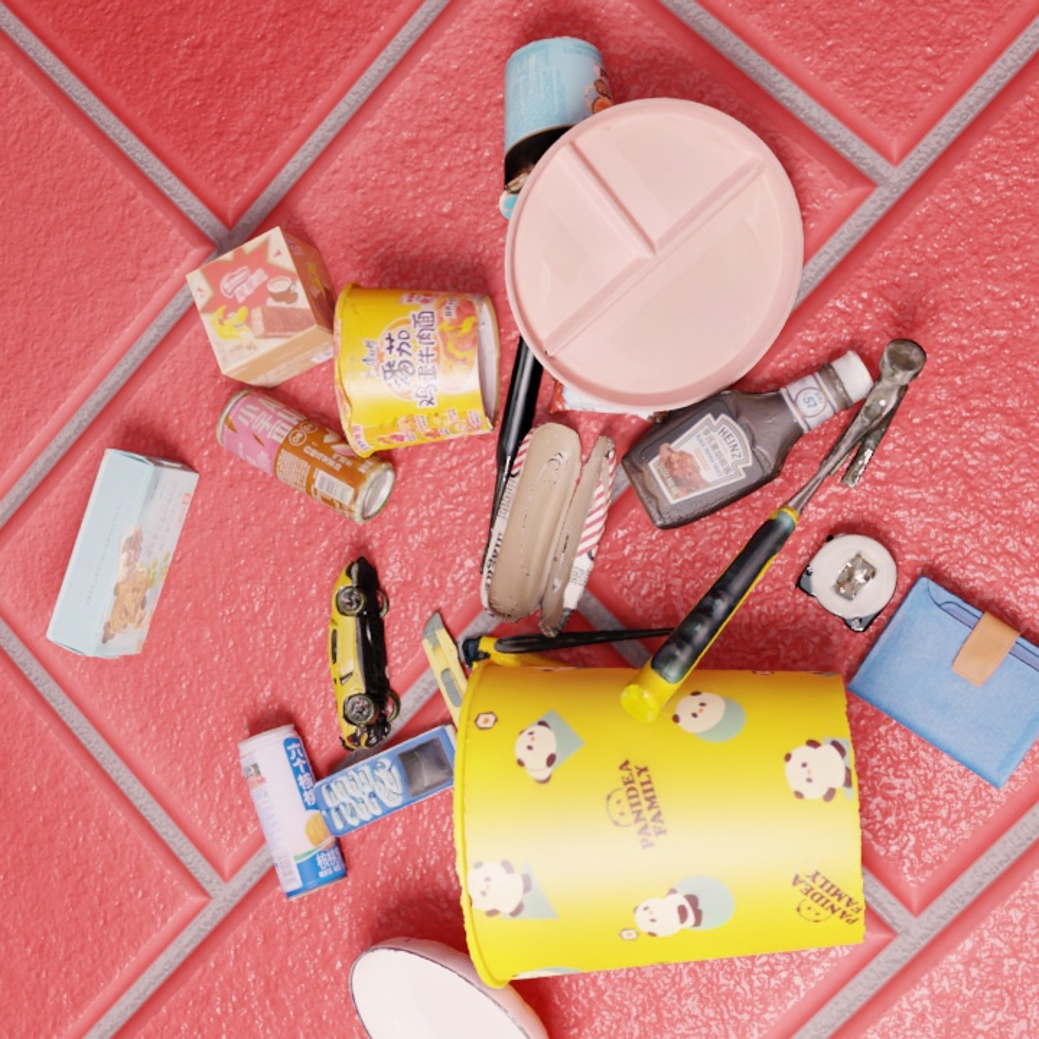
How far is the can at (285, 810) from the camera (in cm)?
108.5
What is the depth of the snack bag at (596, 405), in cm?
104.9
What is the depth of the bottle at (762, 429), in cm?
101.0
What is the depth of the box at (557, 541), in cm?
103.3
